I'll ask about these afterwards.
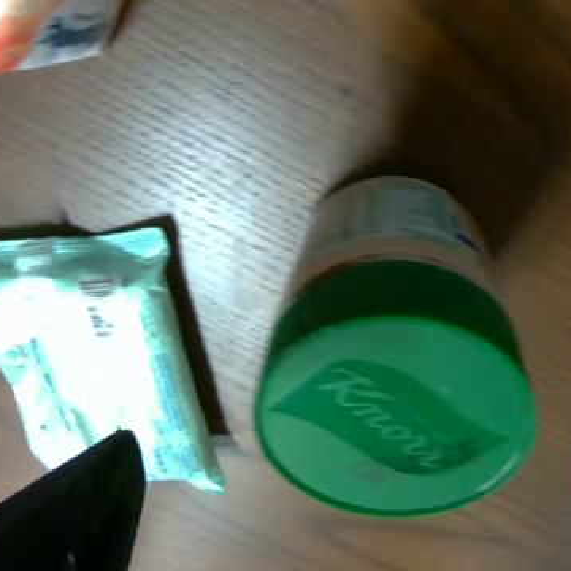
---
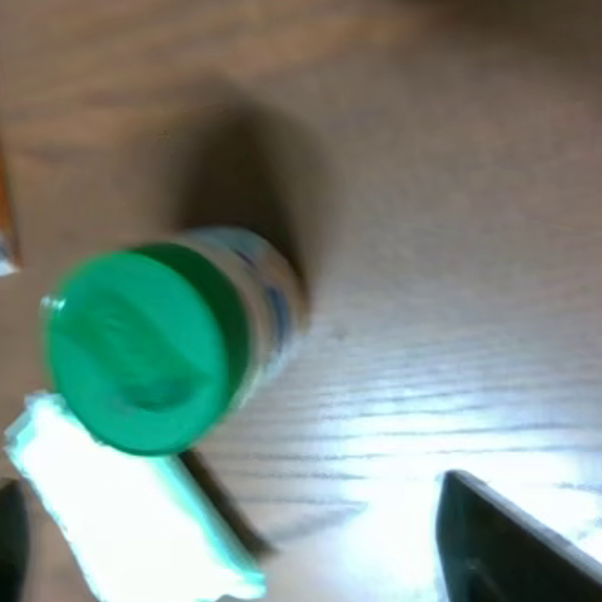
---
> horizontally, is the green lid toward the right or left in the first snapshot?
right
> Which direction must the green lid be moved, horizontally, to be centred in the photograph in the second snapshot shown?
right
